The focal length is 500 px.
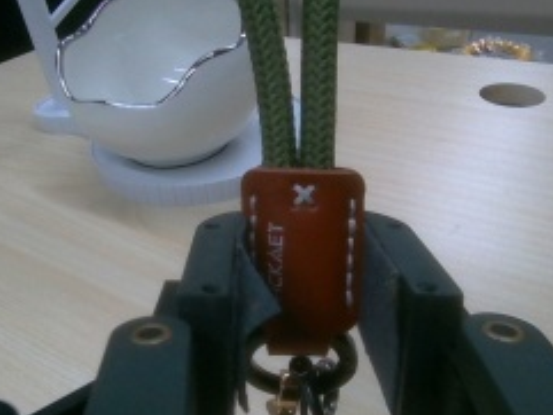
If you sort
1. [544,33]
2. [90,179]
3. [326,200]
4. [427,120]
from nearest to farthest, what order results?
[326,200] < [90,179] < [427,120] < [544,33]

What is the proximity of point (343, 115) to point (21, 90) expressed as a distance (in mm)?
334

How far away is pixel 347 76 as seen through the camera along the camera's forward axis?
0.475m

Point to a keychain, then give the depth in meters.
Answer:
[301, 253], 0.087 meters

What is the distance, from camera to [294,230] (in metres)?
0.087

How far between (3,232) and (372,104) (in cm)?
29.7

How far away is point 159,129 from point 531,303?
213 millimetres

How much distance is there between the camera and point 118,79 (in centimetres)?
35.2

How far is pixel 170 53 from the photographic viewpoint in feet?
1.195

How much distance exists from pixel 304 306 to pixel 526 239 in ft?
0.739

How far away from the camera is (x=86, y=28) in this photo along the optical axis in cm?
33.6

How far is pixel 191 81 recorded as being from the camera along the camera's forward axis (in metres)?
0.273

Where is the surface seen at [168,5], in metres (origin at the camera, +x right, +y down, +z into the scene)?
(-0.075, -0.140, 0.347)

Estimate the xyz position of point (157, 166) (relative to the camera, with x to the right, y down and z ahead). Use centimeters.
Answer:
(-7.9, -2.7, 32.7)

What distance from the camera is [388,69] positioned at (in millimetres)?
486

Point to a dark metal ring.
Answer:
[299, 365]

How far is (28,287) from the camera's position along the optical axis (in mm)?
263

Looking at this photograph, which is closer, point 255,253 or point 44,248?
point 255,253

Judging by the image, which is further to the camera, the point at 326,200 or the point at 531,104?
the point at 531,104
